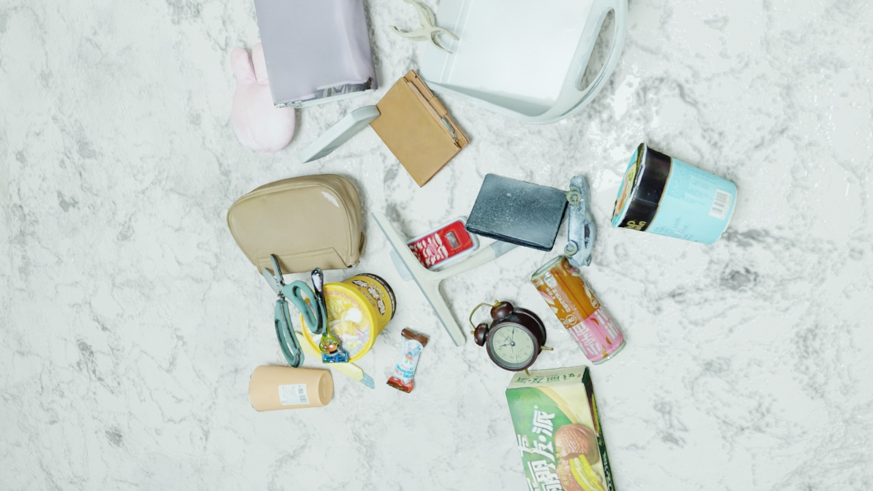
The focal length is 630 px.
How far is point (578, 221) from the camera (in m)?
0.801
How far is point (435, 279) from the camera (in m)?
0.849
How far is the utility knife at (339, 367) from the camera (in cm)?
103.4
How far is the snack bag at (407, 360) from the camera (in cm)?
97.8
